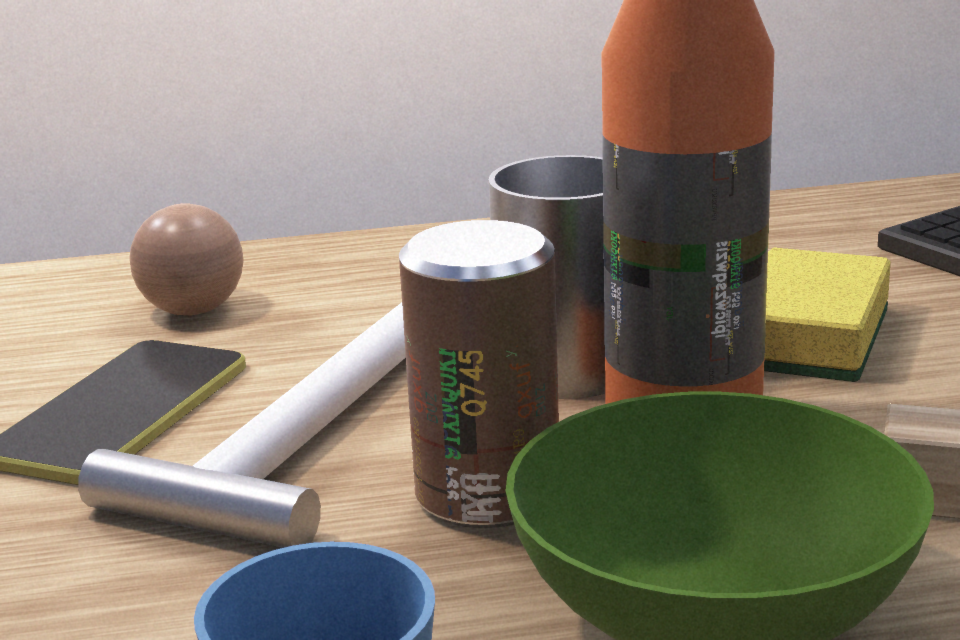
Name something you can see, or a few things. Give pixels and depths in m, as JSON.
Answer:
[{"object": "ball", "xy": [186, 259], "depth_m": 0.854}, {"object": "sponge", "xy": [823, 312], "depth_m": 0.774}]

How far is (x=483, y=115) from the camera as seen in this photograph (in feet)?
3.81

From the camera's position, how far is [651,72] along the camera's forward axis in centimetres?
62.9

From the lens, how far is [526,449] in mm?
593

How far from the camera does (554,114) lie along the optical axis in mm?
1172

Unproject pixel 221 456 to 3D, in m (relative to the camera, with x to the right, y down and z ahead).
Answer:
(-0.116, 0.061, 0.666)

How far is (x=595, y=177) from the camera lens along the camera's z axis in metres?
0.79

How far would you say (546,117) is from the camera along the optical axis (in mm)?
1171

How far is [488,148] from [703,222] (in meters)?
0.54

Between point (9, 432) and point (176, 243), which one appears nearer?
point (9, 432)

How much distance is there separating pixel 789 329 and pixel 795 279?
0.190 ft

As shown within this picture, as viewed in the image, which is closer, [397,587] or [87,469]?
[397,587]

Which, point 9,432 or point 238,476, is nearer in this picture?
point 238,476

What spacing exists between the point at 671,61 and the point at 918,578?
0.771ft

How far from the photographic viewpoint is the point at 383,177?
1.17 m

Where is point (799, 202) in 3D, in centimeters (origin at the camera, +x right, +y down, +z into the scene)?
(22.4, -8.2, 104.2)

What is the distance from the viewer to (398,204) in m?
1.18

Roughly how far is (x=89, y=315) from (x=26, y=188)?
0.867 ft
